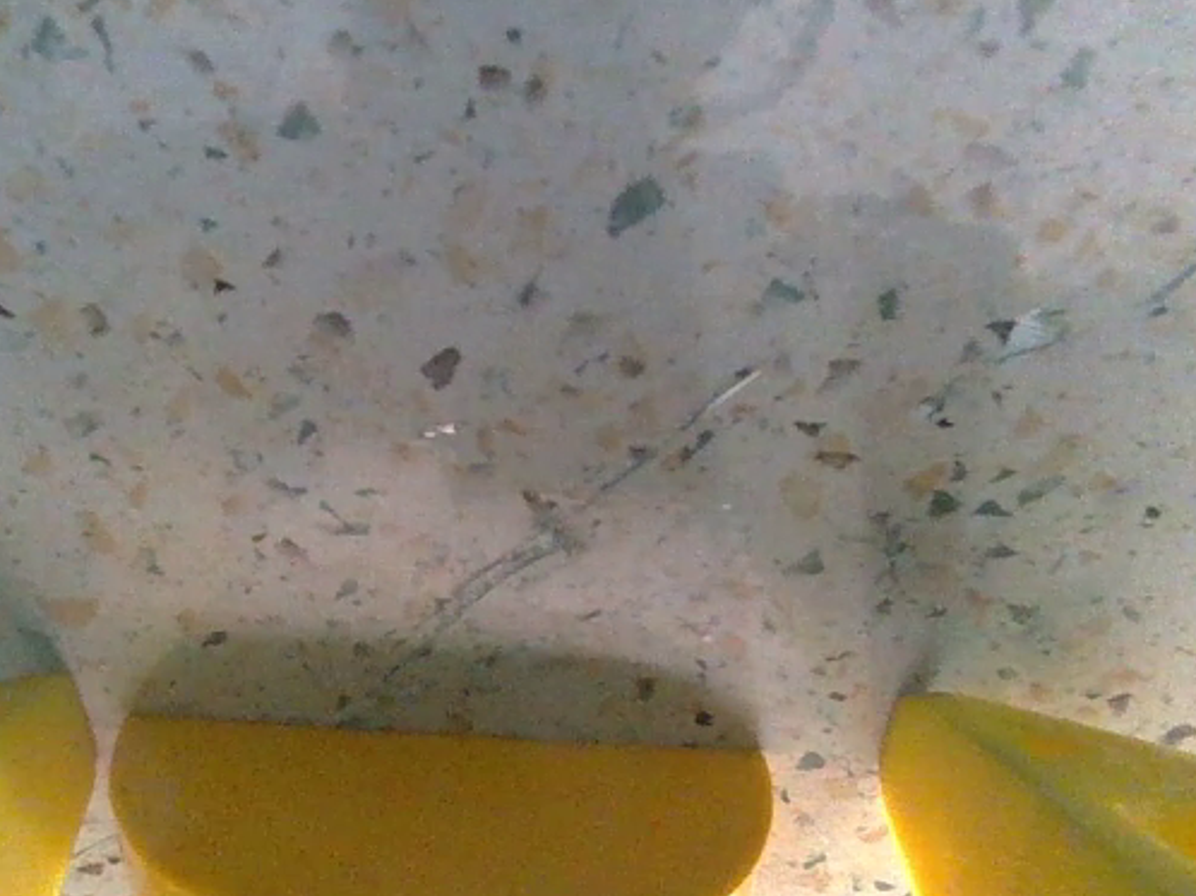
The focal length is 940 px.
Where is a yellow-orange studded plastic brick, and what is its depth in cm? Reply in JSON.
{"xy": [294, 849], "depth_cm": 8.0}
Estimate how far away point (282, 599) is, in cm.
8.4
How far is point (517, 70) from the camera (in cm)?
6.1
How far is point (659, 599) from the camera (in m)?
0.08
